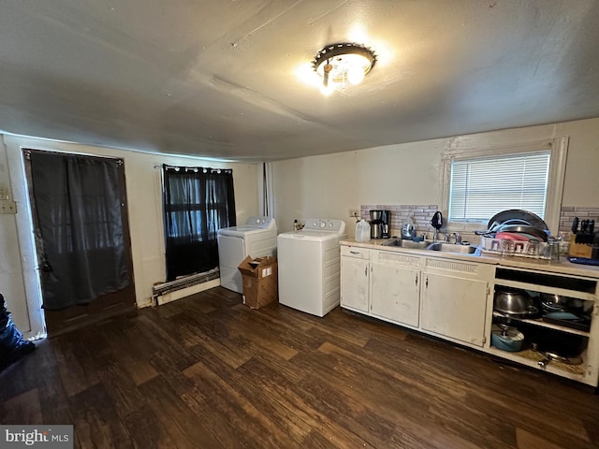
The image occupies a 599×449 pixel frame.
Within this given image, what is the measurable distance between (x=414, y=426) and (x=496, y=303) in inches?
51.2

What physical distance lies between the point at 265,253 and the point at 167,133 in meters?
2.15

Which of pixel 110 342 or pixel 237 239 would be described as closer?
pixel 110 342

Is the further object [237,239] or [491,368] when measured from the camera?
[237,239]

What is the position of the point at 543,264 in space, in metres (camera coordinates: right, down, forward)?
(1.85, 0.30, 1.86)

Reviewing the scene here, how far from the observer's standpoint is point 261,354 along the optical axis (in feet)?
7.46

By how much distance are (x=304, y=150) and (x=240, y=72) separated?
2.12 meters

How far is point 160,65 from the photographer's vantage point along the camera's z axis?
1.16 m

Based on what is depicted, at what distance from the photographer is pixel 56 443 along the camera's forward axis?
4.88 feet

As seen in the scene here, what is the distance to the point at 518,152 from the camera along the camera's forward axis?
7.77ft

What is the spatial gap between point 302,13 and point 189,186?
127 inches

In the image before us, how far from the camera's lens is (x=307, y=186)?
3.98m

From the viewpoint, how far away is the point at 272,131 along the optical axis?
2.34 metres

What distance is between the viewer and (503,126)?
228 cm

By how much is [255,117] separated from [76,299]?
2.87 metres

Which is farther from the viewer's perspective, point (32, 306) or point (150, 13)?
point (32, 306)

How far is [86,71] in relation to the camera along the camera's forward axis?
1190 millimetres

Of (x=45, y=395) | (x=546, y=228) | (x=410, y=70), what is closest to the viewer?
(x=410, y=70)

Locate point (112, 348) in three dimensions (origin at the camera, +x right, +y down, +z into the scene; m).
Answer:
(-1.82, 1.21, 2.39)

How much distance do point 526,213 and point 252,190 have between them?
3861 millimetres

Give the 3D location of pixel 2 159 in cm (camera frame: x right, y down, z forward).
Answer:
(-281, -62, 231)

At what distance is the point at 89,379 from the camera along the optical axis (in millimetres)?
1988

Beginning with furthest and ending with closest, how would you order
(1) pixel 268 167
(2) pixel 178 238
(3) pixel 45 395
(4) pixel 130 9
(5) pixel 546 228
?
(1) pixel 268 167 > (2) pixel 178 238 > (5) pixel 546 228 > (3) pixel 45 395 > (4) pixel 130 9
